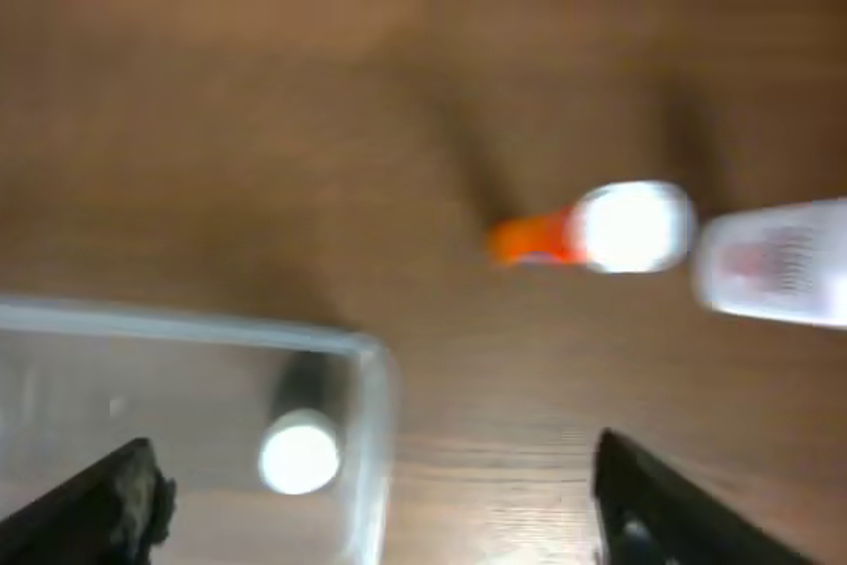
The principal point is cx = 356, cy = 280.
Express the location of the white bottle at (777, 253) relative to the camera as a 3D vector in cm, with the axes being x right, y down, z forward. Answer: 22.7, -1.5, 27.1
